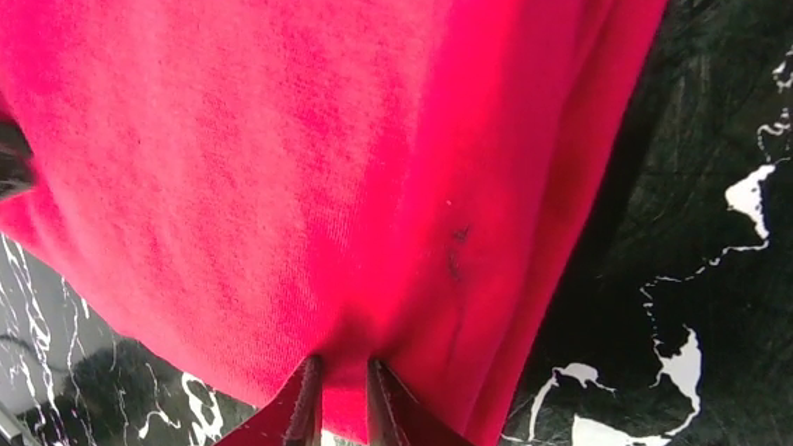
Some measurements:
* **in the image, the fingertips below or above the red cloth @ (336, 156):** Below.
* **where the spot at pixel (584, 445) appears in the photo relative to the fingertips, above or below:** Below.
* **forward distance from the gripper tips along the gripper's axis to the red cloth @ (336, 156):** 21 millimeters.
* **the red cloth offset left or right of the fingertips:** Left by 1 millimeter.
